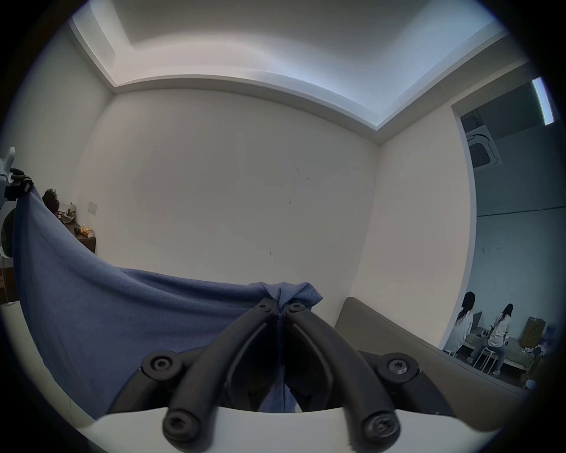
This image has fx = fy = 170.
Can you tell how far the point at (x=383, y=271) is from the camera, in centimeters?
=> approx. 94.4 centimeters
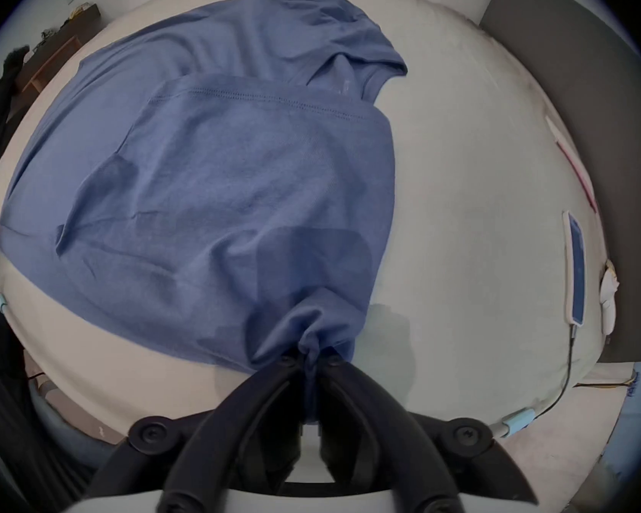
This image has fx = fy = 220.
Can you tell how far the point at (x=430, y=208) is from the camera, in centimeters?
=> approx. 13.9 centimeters
